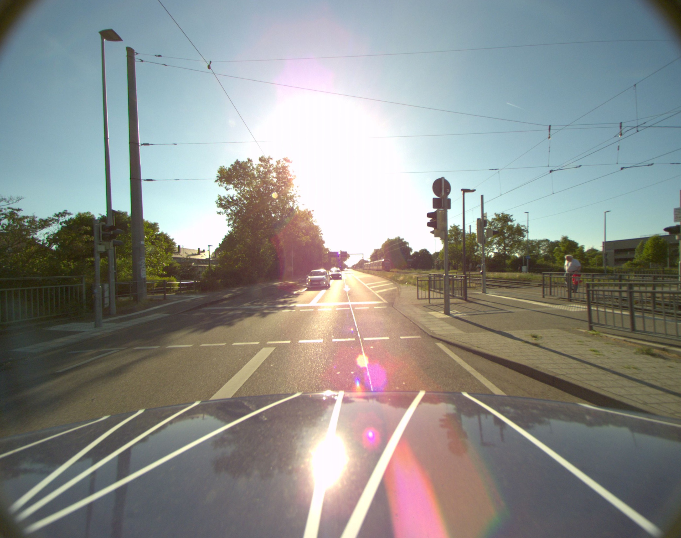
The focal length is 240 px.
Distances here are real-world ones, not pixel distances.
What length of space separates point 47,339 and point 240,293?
9.92 metres

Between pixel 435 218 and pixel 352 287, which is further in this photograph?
pixel 352 287

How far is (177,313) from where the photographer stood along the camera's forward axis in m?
9.80

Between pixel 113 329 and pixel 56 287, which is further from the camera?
pixel 56 287

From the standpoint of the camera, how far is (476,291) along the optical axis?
40.8 ft

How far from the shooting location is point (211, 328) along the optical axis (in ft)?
23.9

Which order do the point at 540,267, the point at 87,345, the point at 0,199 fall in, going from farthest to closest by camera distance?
the point at 540,267, the point at 0,199, the point at 87,345

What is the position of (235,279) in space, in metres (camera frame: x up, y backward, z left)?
(-0.69, -19.94, 8.89)

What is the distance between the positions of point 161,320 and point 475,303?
38.5 feet

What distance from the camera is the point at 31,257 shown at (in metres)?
7.71

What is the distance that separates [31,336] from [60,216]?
4.21m

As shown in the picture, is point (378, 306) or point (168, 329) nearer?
point (168, 329)

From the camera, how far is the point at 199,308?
10751 mm

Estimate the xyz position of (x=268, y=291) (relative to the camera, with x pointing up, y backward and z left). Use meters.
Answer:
(-1.42, -17.23, 5.31)

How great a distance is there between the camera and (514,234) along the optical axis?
45397 mm

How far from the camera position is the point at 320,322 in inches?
296

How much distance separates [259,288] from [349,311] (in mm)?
12951

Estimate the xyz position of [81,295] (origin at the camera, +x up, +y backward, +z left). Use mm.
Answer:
(-791, -8085, 8820)

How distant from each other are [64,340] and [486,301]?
1338 cm

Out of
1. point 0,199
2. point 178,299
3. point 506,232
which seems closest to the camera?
point 0,199

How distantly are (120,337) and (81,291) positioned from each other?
3201mm

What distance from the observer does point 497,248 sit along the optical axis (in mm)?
45324

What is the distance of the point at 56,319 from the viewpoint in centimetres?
741
